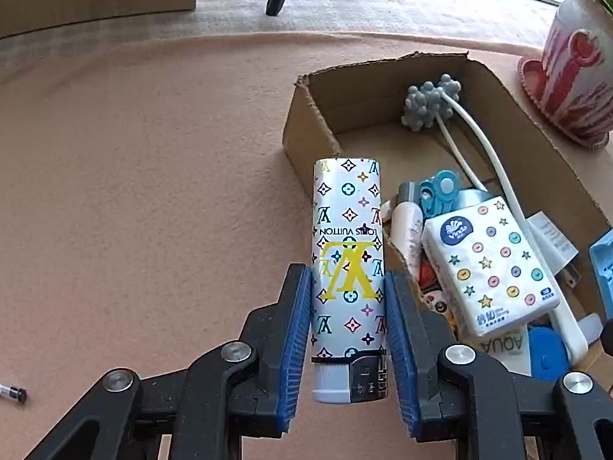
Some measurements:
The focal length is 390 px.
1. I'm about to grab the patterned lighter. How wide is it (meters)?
0.021
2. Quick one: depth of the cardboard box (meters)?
0.278
